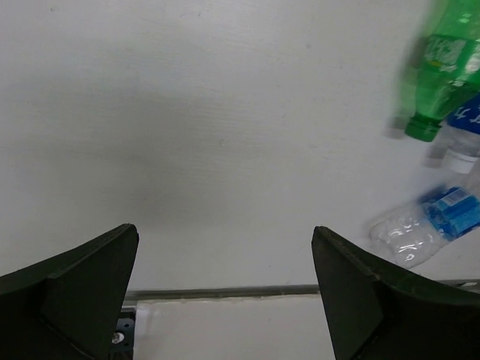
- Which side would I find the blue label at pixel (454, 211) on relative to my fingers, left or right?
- right
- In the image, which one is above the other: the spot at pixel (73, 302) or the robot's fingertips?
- the robot's fingertips
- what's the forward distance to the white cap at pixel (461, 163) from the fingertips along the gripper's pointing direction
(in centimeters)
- 17.1 cm
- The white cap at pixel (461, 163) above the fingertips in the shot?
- yes
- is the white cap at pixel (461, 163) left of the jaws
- no
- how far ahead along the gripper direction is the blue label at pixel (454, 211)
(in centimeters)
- 14.6 cm
